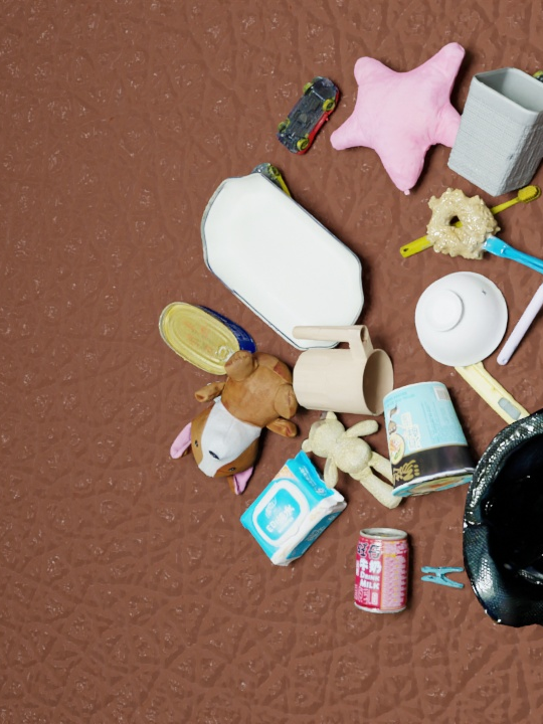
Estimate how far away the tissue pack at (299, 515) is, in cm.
122.1
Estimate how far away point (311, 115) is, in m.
1.218
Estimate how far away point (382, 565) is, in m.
1.122
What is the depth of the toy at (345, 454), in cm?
118.1
